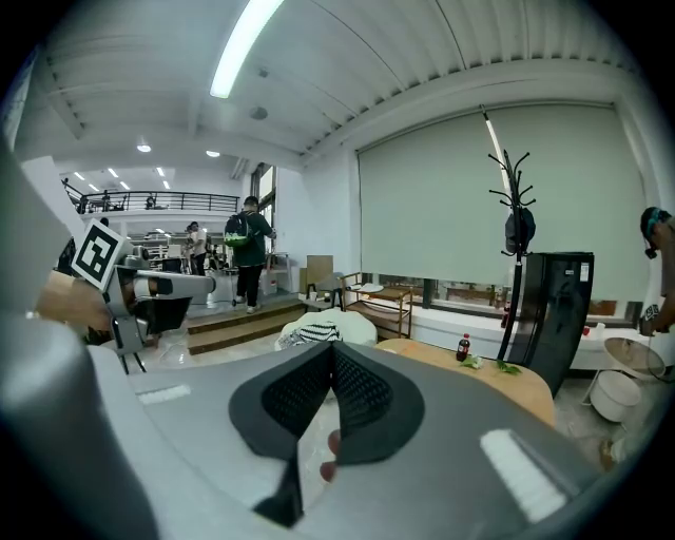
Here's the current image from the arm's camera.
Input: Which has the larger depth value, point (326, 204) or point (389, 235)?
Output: Point (326, 204), it's more distant.
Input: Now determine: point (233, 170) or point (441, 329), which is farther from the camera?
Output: My answer is point (233, 170).
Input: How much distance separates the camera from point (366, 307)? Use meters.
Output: Depth: 1.64 m.
